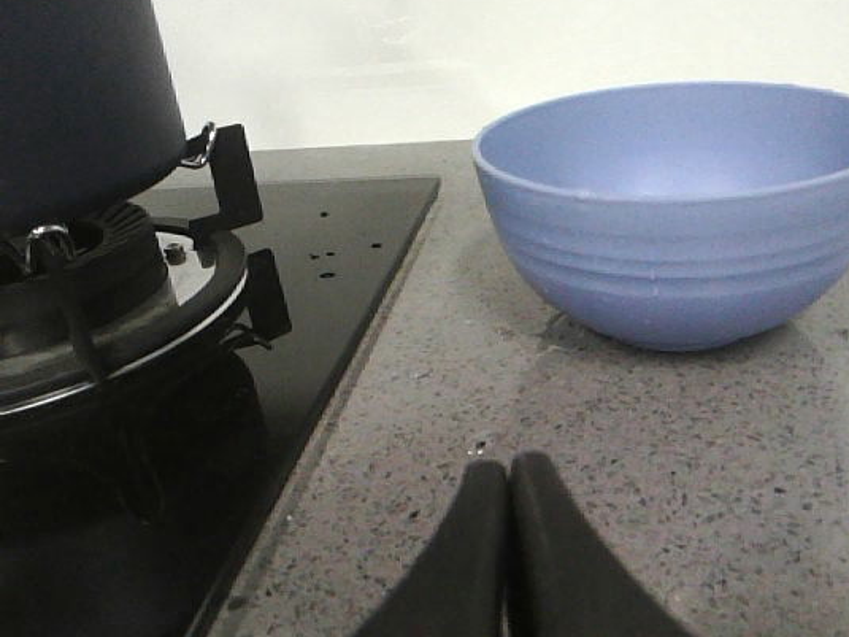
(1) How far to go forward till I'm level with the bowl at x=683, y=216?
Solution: Roughly 113 mm.
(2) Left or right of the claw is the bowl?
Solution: Right.
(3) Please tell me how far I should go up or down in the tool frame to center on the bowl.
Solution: 17 mm up.
